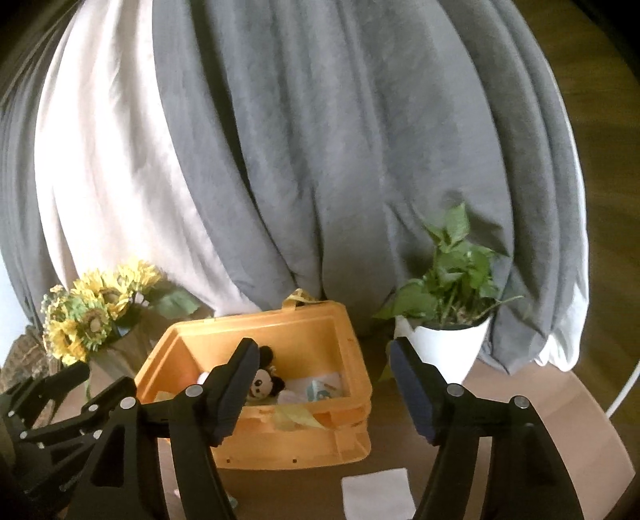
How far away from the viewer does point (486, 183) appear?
268mm

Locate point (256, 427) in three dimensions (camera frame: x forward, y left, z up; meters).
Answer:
(0.198, 0.065, -0.148)

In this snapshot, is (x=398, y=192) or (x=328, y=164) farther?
(x=398, y=192)

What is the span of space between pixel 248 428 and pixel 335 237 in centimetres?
26.6

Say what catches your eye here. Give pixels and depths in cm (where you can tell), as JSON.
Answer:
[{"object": "vase", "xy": [92, 320]}, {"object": "orange plastic bin", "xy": [288, 440], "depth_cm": 23.1}, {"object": "potted green plant", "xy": [448, 320]}, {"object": "black-and-white mouse plush", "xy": [262, 382], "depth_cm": 32.9}, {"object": "white paper", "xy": [378, 496]}, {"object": "small printed packet", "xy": [320, 388], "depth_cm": 31.1}]

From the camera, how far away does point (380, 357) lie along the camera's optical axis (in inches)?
17.05

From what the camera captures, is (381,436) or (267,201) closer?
(381,436)

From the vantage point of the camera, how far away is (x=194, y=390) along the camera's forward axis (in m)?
0.07

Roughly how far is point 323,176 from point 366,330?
0.29 m

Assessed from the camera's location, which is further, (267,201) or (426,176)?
(267,201)

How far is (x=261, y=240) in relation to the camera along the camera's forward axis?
37.6 centimetres

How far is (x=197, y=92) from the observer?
0.815 ft

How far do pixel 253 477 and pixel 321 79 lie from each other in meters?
0.52

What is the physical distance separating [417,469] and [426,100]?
487mm

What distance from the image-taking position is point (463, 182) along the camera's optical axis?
0.935 ft

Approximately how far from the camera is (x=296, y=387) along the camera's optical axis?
380 mm

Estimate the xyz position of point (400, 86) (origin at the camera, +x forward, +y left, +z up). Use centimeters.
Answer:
(27.3, -11.3, 27.9)

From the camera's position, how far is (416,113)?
0.28 metres
